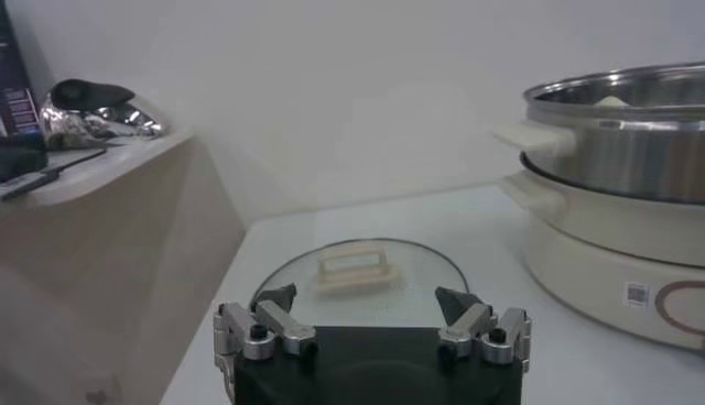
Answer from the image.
For my depth test, please say which of the point at (x=22, y=52) and the point at (x=65, y=302) is the farther object.
Answer: The point at (x=65, y=302).
does the point at (x=457, y=86) sit closer to the lens than the point at (x=197, y=280) does
Return a boolean.
Answer: True
Depth of the point at (x=440, y=144) from the viewer (inches)?
Answer: Approx. 28.0 inches.
Let me know the depth of the point at (x=500, y=285). In inches, please.
Answer: Approx. 17.6 inches.
How far does the point at (x=150, y=360) lie from the point of view of this shot (inches)?
Answer: Approx. 35.0 inches.
